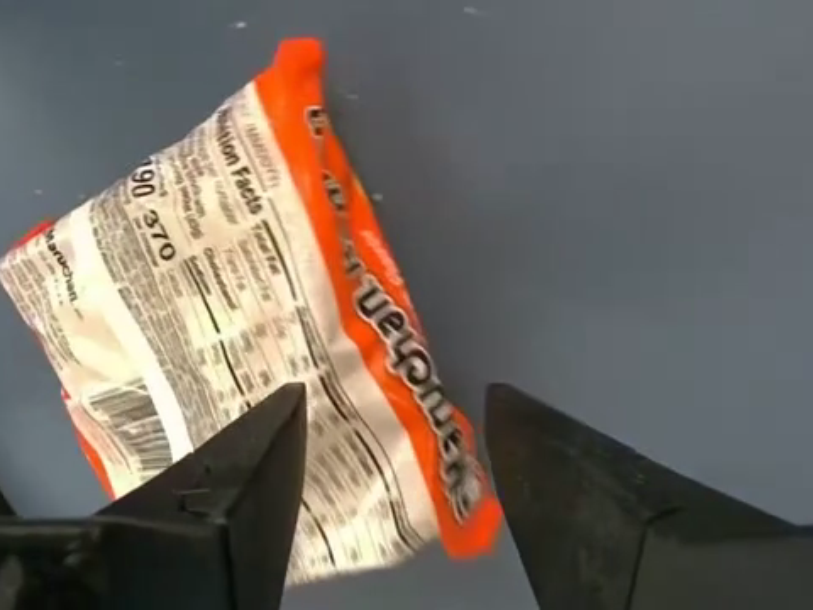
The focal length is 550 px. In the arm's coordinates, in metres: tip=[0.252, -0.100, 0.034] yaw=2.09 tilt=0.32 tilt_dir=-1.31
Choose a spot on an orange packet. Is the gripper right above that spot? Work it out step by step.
Orange packet: pixel (251, 322)
Where the gripper would land: (406, 389)
Gap right in the picture ≈ -0.034 m
Gap up in the picture ≈ 0.013 m
Picture right, in the arm's axes = (cos(yaw), sin(yaw)) = (cos(2.09), sin(2.09)) = (-0.496, 0.868)
Picture up, in the arm's axes = (-sin(yaw), cos(yaw)) = (-0.868, -0.496)
Move = gap right × picture right + gap up × picture up = -0.034 × (-0.496, 0.868) + 0.013 × (-0.868, -0.496) = (0.006, -0.036) m
Target = tip + move = (0.252, -0.100) + (0.006, -0.036) = (0.258, -0.136) m
Distance to move = √(0.006² + (-0.036)²) = 0.036 m
Lined up (within 0.02 m)? 0.036 ≥ 0.02, so no
